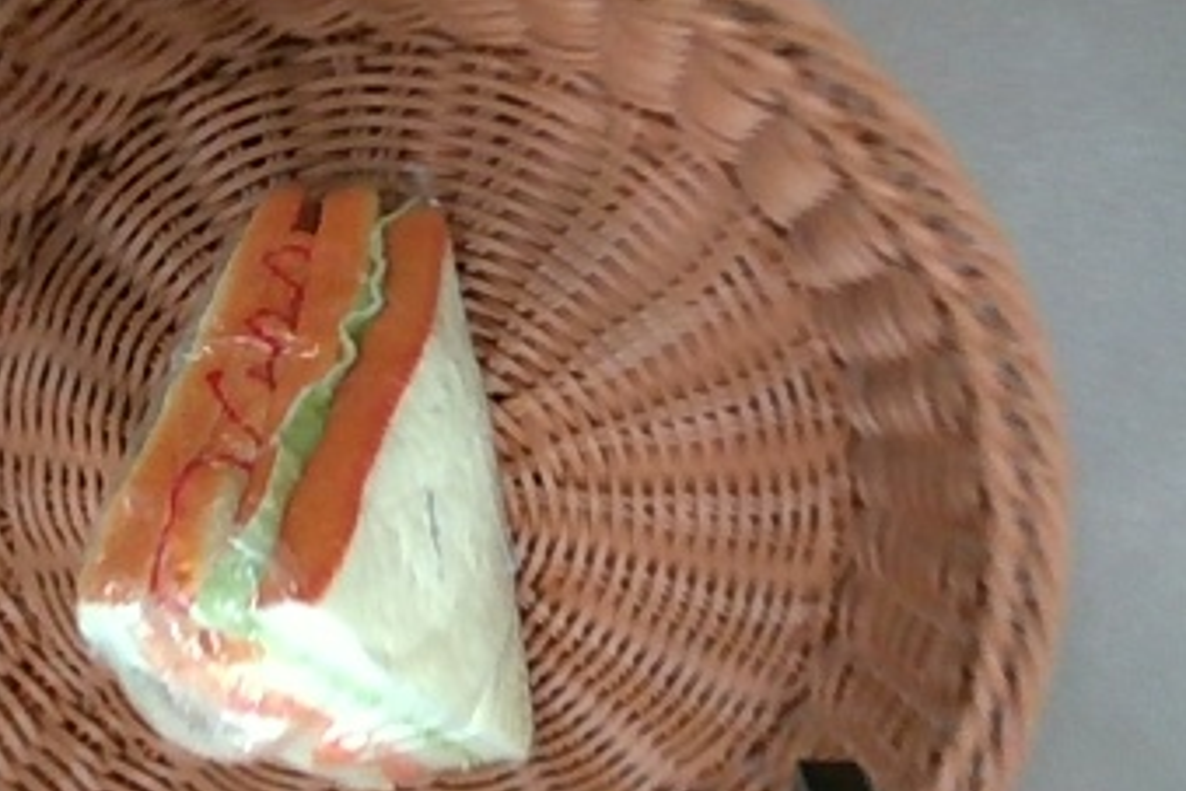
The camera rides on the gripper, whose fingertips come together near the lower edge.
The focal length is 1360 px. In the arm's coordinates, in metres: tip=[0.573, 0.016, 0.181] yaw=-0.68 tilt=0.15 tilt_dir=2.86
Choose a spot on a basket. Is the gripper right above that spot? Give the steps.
Basket: at (774, 330)
Going straight down, the gripper lands at: (540, 416)
Offset right in the picture: about 0.055 m
Offset up in the picture: about 0.020 m
Picture right, in the arm's axes = (cos(yaw), sin(yaw)) = (cos(-0.68), sin(-0.68)) = (0.778, -0.629)
Picture up, in the arm's axes = (-sin(yaw), cos(yaw)) = (0.629, 0.778)
Move = offset right * picture right + offset up * picture up = 0.055 * (0.778, -0.629) + 0.020 * (0.629, 0.778) = (0.055, -0.019) m
Goal = tip + move = (0.573, 0.016) + (0.055, -0.019) = (0.628, -0.003) m
Length of the move = sqrt(0.055^2 + (-0.019)^2) = 0.058 m
Lined up (within 0.02 m)? 0.058 >= 0.02, so no
